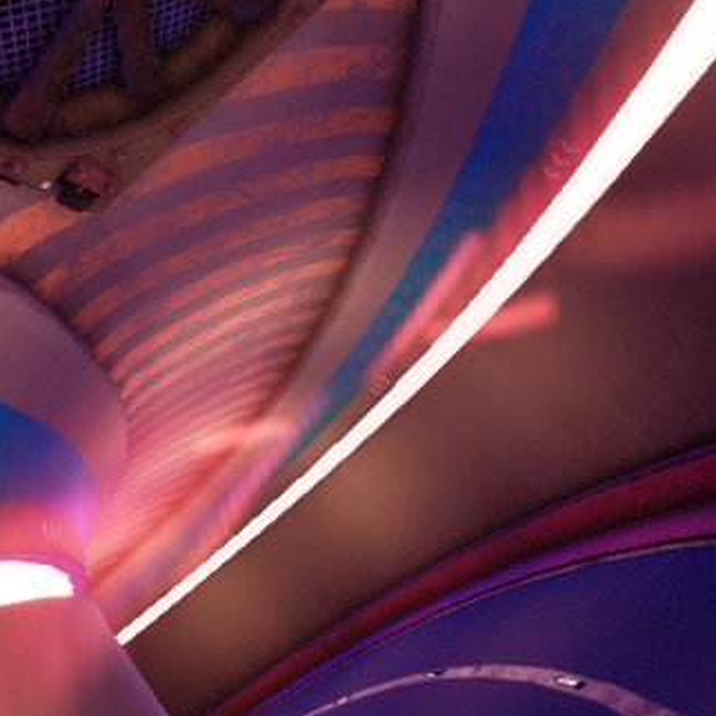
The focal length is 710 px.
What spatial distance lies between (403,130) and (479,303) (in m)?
9.17

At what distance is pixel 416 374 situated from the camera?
92.5 feet

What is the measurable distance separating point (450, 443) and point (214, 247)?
1510 cm

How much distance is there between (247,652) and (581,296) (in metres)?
31.3

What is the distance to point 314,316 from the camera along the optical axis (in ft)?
81.0

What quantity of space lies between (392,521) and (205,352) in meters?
15.0

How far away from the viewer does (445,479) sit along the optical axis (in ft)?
96.4

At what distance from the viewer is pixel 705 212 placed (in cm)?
1413

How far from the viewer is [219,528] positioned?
3931 centimetres

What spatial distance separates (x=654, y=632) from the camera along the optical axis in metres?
14.1

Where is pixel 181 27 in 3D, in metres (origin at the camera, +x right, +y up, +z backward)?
(-2.21, 4.09, -9.02)

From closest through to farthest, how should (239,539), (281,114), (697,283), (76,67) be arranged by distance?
(76,67) → (281,114) → (697,283) → (239,539)

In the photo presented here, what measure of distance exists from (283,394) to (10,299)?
757 inches

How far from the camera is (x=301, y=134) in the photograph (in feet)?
46.6

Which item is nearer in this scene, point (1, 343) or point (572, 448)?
point (1, 343)

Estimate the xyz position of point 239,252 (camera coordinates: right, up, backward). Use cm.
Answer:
(-286, 249, -1717)

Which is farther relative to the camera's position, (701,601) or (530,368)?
(530,368)

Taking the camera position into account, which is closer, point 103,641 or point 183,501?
point 103,641

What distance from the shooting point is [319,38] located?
1190 centimetres

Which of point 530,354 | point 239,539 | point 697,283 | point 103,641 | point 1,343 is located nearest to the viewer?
point 1,343

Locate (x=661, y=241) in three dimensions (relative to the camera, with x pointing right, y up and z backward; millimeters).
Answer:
(6604, 2502, -15699)

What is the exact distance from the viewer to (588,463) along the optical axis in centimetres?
2289

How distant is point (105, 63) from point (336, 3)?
4304 millimetres
